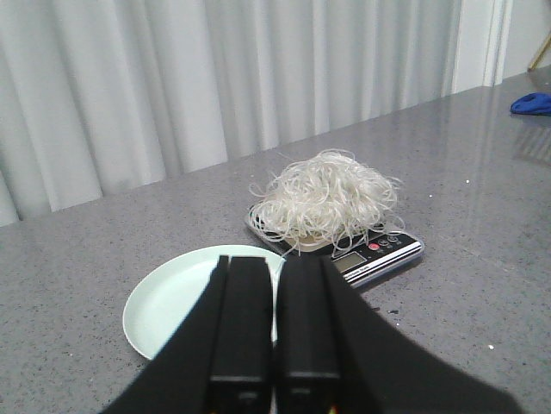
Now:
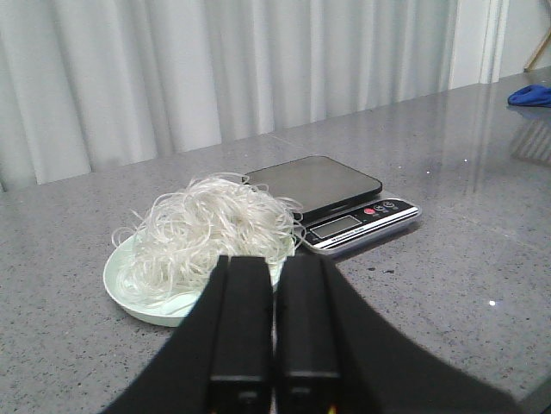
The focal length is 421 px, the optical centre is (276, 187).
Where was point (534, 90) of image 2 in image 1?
[537, 98]
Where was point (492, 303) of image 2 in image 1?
[491, 346]
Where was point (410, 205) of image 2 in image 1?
[413, 239]
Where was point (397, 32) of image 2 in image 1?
[399, 40]
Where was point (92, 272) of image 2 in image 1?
[111, 312]
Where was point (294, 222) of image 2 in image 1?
hidden
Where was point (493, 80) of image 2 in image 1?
[497, 82]
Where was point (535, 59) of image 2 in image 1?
[539, 57]
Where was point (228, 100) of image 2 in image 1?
[233, 118]
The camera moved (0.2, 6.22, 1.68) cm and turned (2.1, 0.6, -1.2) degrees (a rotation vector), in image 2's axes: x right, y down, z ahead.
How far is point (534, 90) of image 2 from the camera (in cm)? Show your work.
In image 1: (537, 98)
Lens distortion: small
Without the rotation = (537, 98) rotated by (-2.1, -0.6, 1.2) degrees = (531, 120)
Shift in y = 120 - 90 = 30 px
Pixels from centre = 120 - 187 = -67 px
Depth = (focal length * move down - pixels from centre * move ahead) / shift = (421 * 6.22 - (-67) * 1.68) / 30 = (2618.62 - (-112.56)) / 30 = 2731.18 / 30 = 91.0 cm
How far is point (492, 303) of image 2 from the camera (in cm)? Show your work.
In image 1: (491, 346)
Lens distortion: small
Without the rotation = (491, 346) rotated by (-2.1, -0.6, 1.2) degrees = (485, 367)
Shift in y = 367 - 303 = 64 px
Pixels from centre = 367 - 187 = 180 px
Depth = (focal length * move down - pixels from centre * move ahead) / shift = (421 * 6.22 - 180 * 1.68) / 64 = (2618.62 - 302.4) / 64 = 2316.22 / 64 = 36.2 cm
